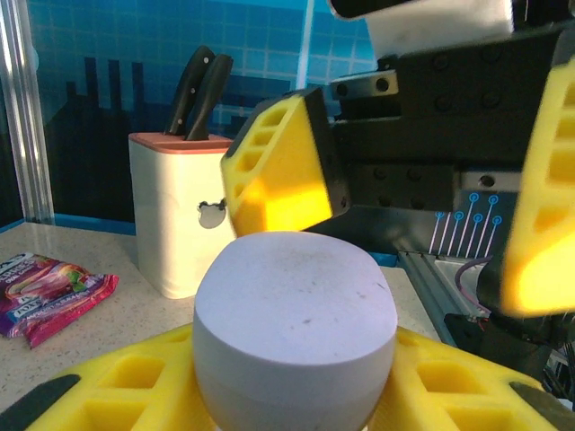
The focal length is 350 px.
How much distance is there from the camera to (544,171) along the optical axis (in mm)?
73

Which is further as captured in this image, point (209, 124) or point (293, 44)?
point (209, 124)

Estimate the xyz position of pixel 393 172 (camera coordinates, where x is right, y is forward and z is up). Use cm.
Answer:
(4.8, 15.8, 1.9)

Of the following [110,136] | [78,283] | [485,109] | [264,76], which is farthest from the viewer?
[110,136]

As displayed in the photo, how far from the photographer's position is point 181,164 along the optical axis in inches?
15.84

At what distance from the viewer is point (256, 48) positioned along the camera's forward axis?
0.588 meters

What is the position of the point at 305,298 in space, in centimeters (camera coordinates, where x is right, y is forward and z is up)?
(0.3, 6.4, -1.5)

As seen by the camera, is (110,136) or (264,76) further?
(110,136)

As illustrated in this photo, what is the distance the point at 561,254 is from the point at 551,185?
1.5 cm

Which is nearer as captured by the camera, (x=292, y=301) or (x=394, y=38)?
(x=292, y=301)

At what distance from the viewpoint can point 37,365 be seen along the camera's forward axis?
1.122 feet

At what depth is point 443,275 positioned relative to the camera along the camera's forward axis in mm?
607

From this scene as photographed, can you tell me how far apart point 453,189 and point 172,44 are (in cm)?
59.0

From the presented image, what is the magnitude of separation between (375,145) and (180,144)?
34.0 cm

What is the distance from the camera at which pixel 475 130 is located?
13.0cm

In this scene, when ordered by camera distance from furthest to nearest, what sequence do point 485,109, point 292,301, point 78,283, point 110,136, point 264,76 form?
point 110,136
point 264,76
point 78,283
point 485,109
point 292,301

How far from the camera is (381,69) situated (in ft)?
0.486

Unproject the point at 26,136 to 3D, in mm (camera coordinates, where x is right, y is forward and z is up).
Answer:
(-482, 639, 146)

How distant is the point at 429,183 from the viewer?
15.0cm

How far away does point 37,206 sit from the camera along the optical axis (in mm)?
686

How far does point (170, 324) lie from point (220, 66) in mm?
335

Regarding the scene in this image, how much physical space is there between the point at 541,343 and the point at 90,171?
75.4 cm

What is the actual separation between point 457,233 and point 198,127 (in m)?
0.508
